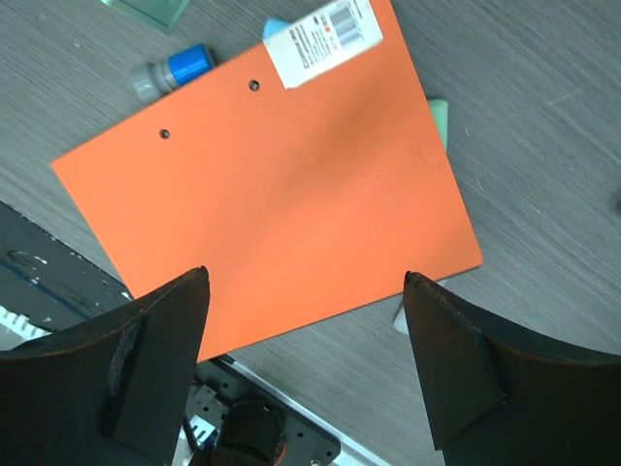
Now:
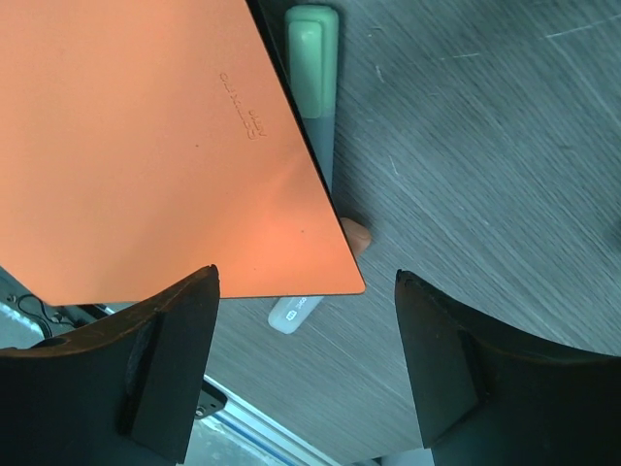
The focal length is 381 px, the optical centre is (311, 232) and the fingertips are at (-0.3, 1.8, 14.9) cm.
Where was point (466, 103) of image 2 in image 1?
[515, 140]
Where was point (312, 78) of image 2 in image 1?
[441, 133]
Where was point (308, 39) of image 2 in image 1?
[437, 113]
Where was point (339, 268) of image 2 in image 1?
[463, 245]
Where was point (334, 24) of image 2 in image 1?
[446, 107]
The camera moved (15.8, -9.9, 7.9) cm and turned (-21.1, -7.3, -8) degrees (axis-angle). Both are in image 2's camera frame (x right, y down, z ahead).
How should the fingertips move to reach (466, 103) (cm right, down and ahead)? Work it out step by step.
Match in image 1: (515, 140)
Lens distortion: small
Without the rotation = (515, 140) rotated by (21.1, 7.3, 8) degrees = (652, -5)
Disparity in x = 652 - 466 = 186 px
Pixels from centre = 652 - 311 = 341 px
Depth = (focal length * move right - pixels from centre * move ahead) / disparity = (381 * 15.8 - 341 * 7.9) / 186 = (6019.8 - 2693.9) / 186 = 3325.9 / 186 = 17.9 cm
Right of the camera = (x - centre x) * depth / focal length = (466 - 311) * 17.9 / 381 = 7.3 cm
Down from the camera = (y - centre y) * depth / focal length = (103 - 232) * 17.9 / 381 = -6.1 cm
Offset = (right, down, depth) - fingertips = (7.3, -6.1, 17.9) - (-0.3, 1.8, 14.9) = (7.6, -7.9, 3.0) cm
If I closed now, would that point be between the fingertips? no
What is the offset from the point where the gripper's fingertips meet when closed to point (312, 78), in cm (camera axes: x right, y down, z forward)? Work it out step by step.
Match in image 1: (441, 133)
Lens distortion: small
Without the rotation = (441, 133) rotated by (21.1, 7.3, 8) degrees = (557, -24)
Disparity in x = 557 - 312 = 245 px
Pixels from centre = 557 - 311 = 246 px
Depth = (focal length * move right - pixels from centre * move ahead) / disparity = (381 * 15.8 - 246 * 7.9) / 245 = (6019.8 - 1943.4) / 245 = 4076.4 / 245 = 16.6 cm
Right of the camera = (x - centre x) * depth / focal length = (312 - 311) * 16.6 / 381 = 0.0 cm
Down from the camera = (y - centre y) * depth / focal length = (78 - 232) * 16.6 / 381 = -6.7 cm
Offset = (right, down, depth) - fingertips = (0.0, -6.7, 16.6) - (-0.3, 1.8, 14.9) = (0.3, -8.5, 1.7) cm
If I closed now, would that point be between the fingertips? no
